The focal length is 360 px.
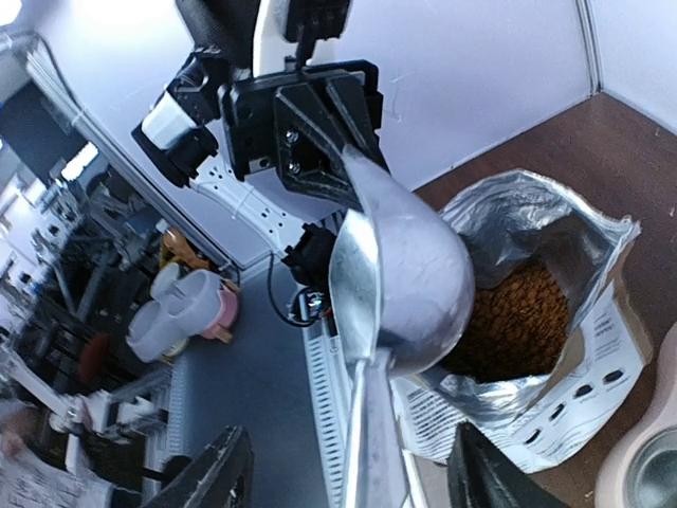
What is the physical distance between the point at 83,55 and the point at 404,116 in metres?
0.646

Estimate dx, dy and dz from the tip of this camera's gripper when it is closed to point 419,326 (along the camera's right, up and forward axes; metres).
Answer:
(0.017, 0.036, -0.006)

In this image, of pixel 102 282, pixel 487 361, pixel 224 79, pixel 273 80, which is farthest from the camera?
pixel 102 282

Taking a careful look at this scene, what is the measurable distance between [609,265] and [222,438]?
0.197 m

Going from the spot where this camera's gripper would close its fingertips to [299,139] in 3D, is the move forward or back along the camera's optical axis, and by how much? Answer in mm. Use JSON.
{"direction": "forward", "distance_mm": 95}

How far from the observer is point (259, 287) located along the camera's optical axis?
79.3 cm

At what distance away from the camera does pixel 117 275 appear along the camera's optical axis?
348.2 cm

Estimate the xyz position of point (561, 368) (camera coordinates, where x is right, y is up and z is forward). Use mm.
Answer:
(115, -62, 160)

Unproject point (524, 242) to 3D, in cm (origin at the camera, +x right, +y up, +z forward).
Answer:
(13.7, 0.7, 25.0)

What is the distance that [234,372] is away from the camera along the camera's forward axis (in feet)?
2.171

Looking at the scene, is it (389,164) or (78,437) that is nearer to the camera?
(78,437)

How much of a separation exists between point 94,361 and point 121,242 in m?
1.034

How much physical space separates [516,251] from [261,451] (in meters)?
0.499

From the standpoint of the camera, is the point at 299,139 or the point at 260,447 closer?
the point at 299,139

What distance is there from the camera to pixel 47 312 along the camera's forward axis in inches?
95.32

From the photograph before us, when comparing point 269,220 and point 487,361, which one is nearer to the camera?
point 487,361

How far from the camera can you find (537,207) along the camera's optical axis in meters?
0.221

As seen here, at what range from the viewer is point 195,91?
268mm

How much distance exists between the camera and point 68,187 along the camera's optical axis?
9.995ft

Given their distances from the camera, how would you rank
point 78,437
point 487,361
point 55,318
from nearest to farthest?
point 487,361, point 78,437, point 55,318

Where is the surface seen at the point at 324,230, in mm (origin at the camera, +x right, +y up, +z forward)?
(-31, 34, 567)

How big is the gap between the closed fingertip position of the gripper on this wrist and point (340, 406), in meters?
0.455

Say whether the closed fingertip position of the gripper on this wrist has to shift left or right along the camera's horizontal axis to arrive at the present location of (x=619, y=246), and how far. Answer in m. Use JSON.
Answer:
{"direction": "right", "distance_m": 0.149}

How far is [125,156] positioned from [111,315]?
312.3 centimetres

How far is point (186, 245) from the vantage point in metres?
0.805

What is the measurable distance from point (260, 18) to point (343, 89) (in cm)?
6.1

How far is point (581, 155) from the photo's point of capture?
564 mm
